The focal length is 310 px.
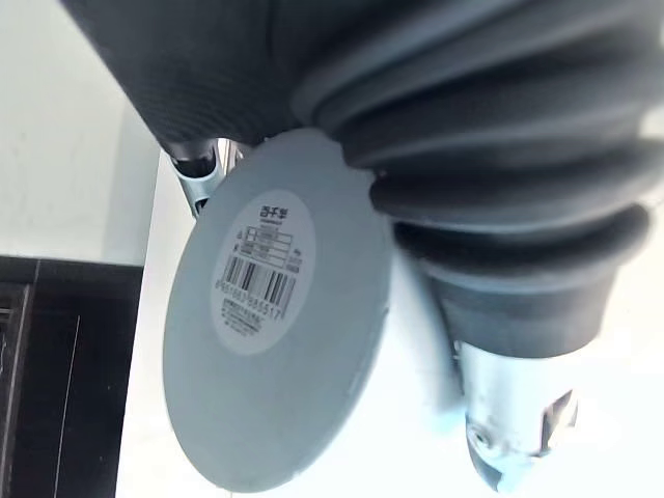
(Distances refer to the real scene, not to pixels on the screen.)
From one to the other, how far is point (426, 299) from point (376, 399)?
23 millimetres

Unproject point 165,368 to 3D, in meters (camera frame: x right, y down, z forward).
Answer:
(-0.056, 0.035, 0.101)

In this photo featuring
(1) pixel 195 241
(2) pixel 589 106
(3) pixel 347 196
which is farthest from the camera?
(1) pixel 195 241

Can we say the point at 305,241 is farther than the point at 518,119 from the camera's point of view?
Yes

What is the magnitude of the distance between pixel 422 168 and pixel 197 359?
8.1cm

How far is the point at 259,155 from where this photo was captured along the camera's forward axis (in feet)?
0.30

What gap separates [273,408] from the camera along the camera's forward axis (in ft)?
0.24

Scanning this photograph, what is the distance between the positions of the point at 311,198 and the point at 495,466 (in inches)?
3.02

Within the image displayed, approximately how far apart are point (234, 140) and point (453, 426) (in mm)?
97

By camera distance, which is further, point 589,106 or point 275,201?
point 275,201

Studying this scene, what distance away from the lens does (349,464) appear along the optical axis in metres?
0.06

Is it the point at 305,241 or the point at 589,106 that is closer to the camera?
the point at 589,106

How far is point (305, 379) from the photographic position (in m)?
0.07

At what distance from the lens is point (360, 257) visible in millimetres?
64

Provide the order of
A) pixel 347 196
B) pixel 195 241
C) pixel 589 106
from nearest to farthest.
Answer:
pixel 589 106, pixel 347 196, pixel 195 241

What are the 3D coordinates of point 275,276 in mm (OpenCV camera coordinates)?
(-16, 5, 80)

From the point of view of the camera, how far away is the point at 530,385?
0.07 meters

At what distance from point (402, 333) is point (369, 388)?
0.041 feet

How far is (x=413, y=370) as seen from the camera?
0.07 metres

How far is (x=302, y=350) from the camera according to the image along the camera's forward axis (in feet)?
0.24

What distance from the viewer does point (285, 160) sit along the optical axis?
0.08m

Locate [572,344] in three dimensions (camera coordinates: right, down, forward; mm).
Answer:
(45, 17, 61)
